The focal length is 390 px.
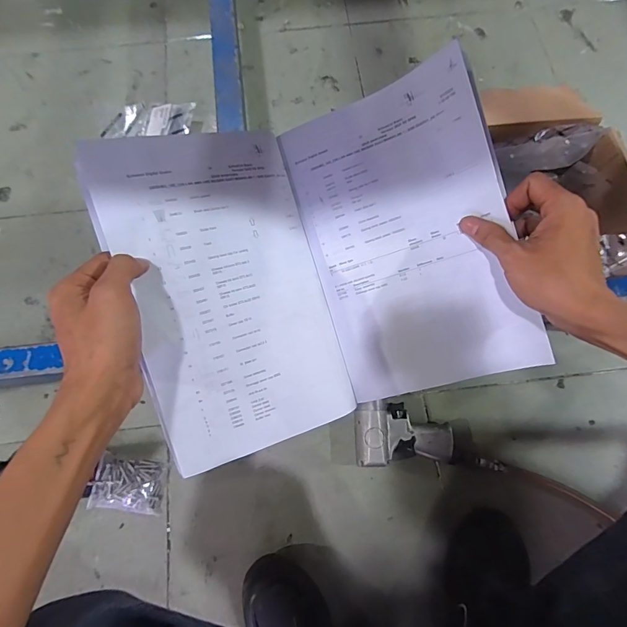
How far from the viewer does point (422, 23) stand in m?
0.833

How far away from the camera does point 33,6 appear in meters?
0.820

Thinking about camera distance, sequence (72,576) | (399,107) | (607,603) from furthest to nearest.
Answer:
1. (72,576)
2. (399,107)
3. (607,603)

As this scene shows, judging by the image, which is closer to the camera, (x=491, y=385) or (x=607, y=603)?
(x=607, y=603)

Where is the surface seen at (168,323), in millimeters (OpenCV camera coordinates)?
(-123, 9, 327)

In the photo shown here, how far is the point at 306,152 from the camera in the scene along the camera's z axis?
398 millimetres

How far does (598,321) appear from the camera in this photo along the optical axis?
0.904 feet

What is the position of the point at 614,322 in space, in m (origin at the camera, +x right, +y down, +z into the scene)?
(0.210, 0.006, 0.269)

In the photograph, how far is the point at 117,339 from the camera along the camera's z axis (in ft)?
0.842

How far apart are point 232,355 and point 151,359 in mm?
67

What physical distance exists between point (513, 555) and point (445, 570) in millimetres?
92

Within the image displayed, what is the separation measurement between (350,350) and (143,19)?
0.889m

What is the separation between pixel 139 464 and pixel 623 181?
800mm

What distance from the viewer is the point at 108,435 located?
0.827 ft

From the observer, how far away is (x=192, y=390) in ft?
1.114

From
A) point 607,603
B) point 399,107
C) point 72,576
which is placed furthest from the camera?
point 72,576

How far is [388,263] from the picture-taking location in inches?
15.42

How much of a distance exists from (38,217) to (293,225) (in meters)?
0.572

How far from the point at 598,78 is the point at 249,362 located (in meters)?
0.922

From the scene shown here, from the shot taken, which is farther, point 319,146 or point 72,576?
point 72,576

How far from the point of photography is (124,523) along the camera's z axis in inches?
21.89

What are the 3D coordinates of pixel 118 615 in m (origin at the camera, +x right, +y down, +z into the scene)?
(-0.113, 0.176, 0.225)

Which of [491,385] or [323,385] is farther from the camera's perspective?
[491,385]
